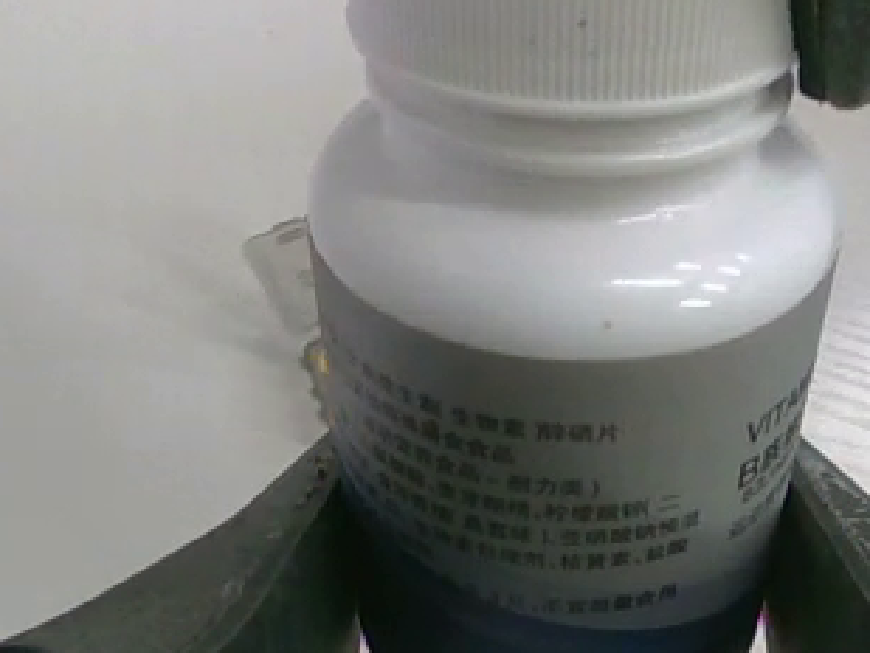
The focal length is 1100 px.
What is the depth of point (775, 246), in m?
0.094
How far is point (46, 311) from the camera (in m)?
0.363
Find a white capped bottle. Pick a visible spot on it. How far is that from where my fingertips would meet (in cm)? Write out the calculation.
Where the fingertips would meet: at (573, 455), depth: about 14.9 cm
White capped bottle: at (572, 288), depth: about 8.8 cm
Forward = object depth - fingertip depth = 8.8 - 14.9 = -6.1 cm
Right of the fingertips: about 0.1 cm
Down from the fingertips: about -2.1 cm
Straight-line distance = sqrt(forward^2 + right^2 + down^2) = sqrt((-6.1)^2 + 0.1^2 + (-2.1)^2) = 6.5 cm
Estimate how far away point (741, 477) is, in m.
0.105
